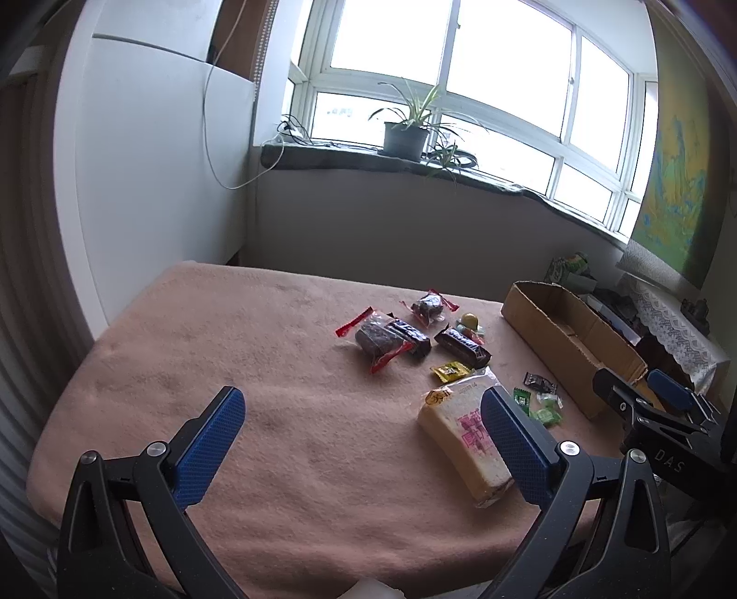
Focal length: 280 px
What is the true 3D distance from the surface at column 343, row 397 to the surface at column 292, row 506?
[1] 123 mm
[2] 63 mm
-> [1]
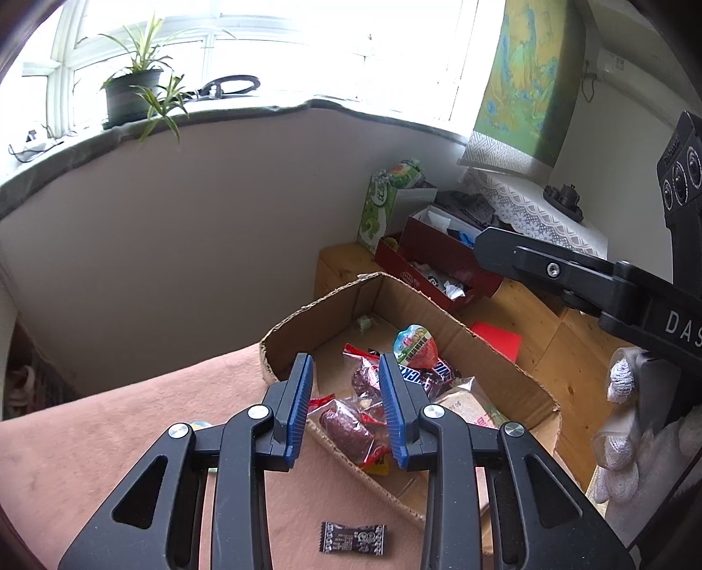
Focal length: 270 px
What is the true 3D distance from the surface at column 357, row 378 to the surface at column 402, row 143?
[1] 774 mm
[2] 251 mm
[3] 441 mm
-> [1]
